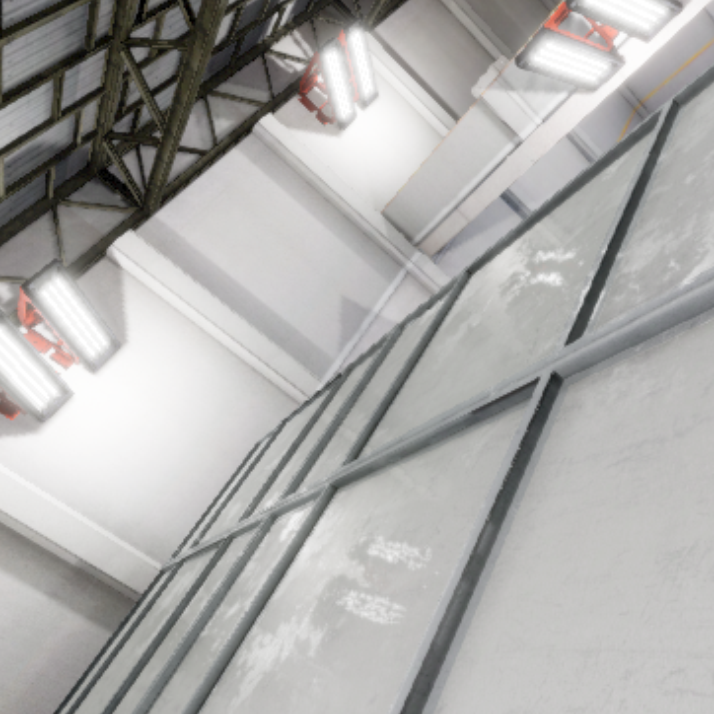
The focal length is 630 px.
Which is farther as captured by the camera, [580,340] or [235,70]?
[235,70]

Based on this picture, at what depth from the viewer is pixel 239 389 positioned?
11.1m

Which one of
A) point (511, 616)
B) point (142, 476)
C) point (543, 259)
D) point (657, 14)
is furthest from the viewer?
point (142, 476)

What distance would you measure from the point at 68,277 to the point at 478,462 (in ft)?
28.1

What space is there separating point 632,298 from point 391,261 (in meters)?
11.6

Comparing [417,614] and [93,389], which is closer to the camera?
[417,614]

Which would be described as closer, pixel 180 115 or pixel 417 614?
pixel 417 614

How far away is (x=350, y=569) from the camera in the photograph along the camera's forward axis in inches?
99.5

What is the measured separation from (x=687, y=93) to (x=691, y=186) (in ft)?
3.71

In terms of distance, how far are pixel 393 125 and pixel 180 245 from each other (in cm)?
618

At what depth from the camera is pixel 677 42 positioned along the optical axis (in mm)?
18720

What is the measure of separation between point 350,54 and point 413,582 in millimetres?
13839

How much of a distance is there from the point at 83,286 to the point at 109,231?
1.12m

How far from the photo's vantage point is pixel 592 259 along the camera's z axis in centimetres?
264

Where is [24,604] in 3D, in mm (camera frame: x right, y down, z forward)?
(-4180, 3239, 8728)

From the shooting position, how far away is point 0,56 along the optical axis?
748 cm

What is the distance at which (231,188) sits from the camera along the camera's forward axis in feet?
40.9

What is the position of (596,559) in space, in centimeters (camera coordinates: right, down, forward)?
(52, 44, 127)

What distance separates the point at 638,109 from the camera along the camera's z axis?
2046 cm

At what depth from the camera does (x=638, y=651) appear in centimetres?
100

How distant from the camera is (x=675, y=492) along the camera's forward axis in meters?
1.20

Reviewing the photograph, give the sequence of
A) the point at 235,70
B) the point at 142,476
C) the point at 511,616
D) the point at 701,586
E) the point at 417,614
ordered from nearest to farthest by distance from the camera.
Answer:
the point at 701,586, the point at 511,616, the point at 417,614, the point at 142,476, the point at 235,70

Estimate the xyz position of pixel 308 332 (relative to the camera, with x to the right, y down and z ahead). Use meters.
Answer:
(-0.78, -0.41, 12.03)
